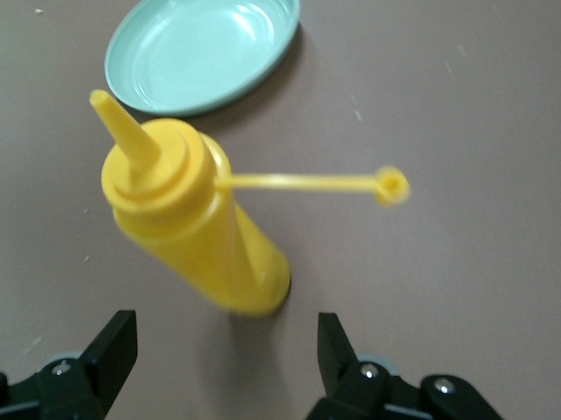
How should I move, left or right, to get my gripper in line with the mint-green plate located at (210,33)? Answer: left
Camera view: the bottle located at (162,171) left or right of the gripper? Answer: left
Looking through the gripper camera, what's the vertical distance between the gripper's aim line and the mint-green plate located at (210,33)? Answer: up: 19.3 centimeters
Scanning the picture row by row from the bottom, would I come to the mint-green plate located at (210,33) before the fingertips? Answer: no
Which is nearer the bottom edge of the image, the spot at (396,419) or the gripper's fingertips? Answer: the spot at (396,419)
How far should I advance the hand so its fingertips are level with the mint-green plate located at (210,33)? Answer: 23.9 centimeters
